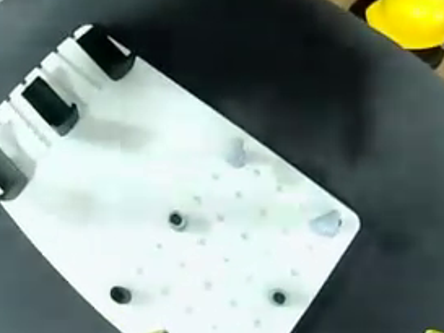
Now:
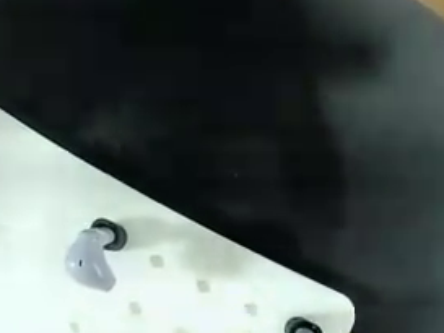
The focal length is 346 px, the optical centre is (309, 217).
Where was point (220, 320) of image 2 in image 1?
[285, 210]
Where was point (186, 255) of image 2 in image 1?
[273, 172]
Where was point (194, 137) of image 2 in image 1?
[284, 118]
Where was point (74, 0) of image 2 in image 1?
[212, 24]
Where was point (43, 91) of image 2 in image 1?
[193, 73]
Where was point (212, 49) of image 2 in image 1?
[298, 75]
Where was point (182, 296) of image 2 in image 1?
[267, 192]
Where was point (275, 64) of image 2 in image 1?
[332, 90]
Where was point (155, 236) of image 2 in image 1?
[258, 161]
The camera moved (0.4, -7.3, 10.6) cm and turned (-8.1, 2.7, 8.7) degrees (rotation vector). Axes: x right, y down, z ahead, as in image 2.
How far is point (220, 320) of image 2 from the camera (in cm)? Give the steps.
Same point in image 1: (285, 210)
Lens distortion: too large to triangulate
Depth by eye: about 12.2 cm
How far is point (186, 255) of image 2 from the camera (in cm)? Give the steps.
Same point in image 1: (273, 172)
Lens distortion: too large to triangulate
Depth by eye: about 12.2 cm
